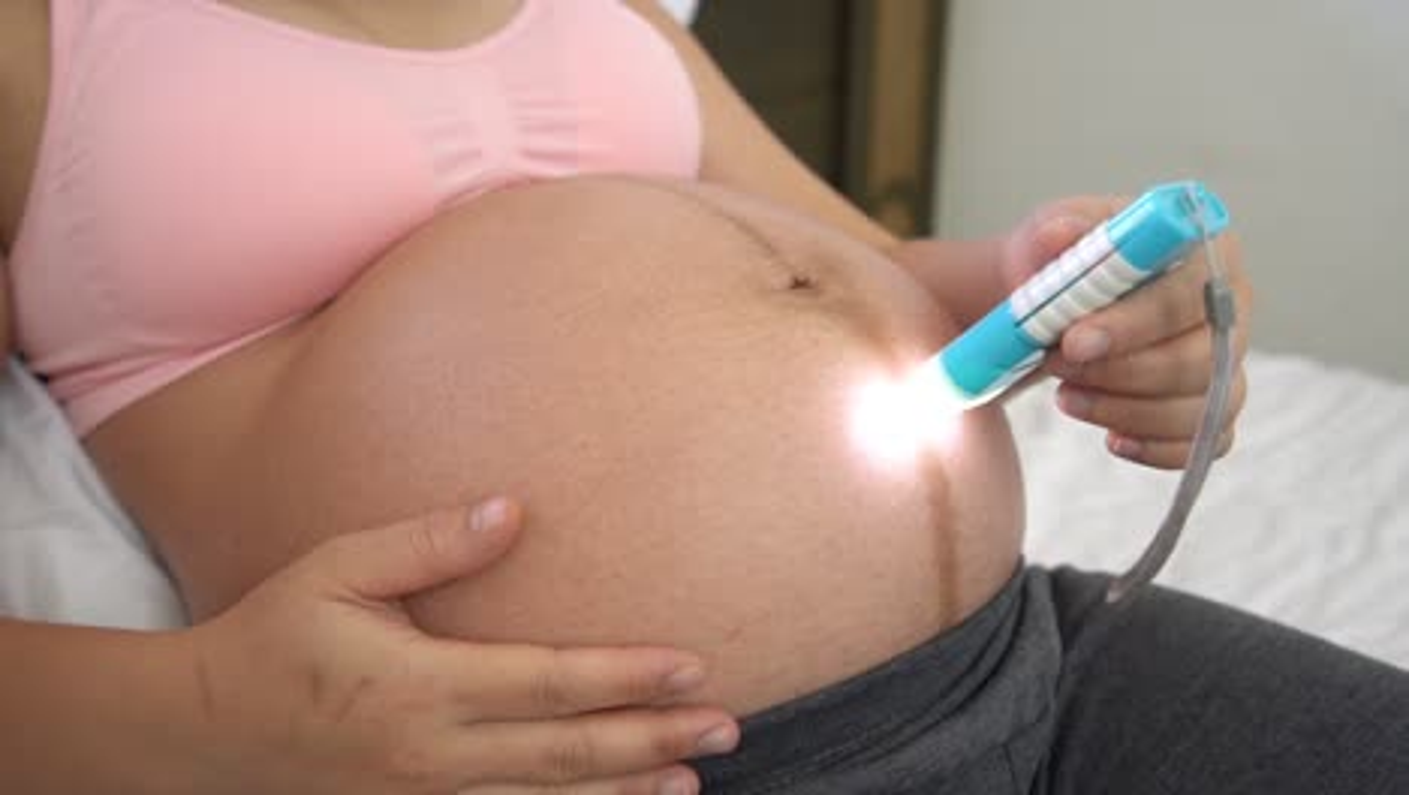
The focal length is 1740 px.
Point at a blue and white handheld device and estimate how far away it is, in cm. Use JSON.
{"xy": [1079, 287], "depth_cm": 58.8}
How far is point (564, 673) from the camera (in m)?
0.581
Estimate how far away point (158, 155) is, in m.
0.706
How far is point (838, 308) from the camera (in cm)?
67.8
